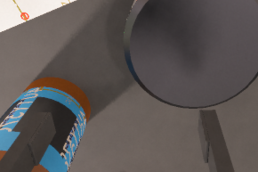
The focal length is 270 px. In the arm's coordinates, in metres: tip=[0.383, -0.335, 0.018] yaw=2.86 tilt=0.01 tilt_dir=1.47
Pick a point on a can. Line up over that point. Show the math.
Can: pixel (197, 36)
Going straight down, the gripper lands at: (136, 63)
Error right in the picture ≈ 0.038 m
Error up in the picture ≈ 0.031 m
Picture right, in the arm's axes = (cos(yaw), sin(yaw)) = (cos(2.86), sin(2.86)) = (-0.961, 0.278)
Picture up, in the arm's axes = (-sin(yaw), cos(yaw)) = (-0.278, -0.961)
Move = error right × picture right + error up × picture up = 0.038 × (-0.961, 0.278) + 0.031 × (-0.278, -0.961) = (-0.045, -0.019) m
Target = tip + move = (0.383, -0.335) + (-0.045, -0.019) = (0.338, -0.354) m
Length of the move = √((-0.045)² + (-0.019)²) = 0.049 m
Already lined up (within 0.02 m)? 0.049 ≥ 0.02, so no
